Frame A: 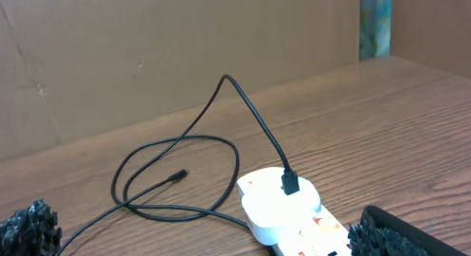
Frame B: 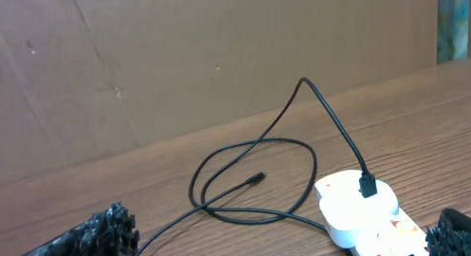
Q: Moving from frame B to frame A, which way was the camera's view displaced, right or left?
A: right
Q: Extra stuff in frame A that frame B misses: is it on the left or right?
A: right
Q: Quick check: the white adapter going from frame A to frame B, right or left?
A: right
